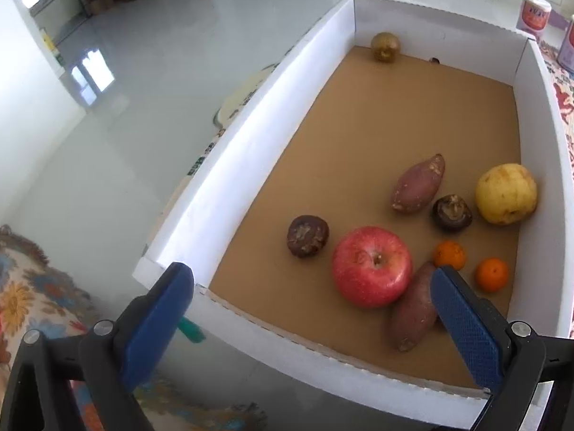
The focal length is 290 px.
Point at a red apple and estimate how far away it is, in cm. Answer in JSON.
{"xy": [372, 266], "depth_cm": 20.8}
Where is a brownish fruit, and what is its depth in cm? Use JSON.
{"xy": [385, 46], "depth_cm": 39.9}
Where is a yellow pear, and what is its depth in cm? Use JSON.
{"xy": [505, 193], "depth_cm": 22.1}
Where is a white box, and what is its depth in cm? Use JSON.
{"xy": [238, 135], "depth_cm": 24.5}
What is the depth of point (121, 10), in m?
2.797
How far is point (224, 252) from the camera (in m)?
0.284
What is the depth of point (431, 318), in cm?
20.1
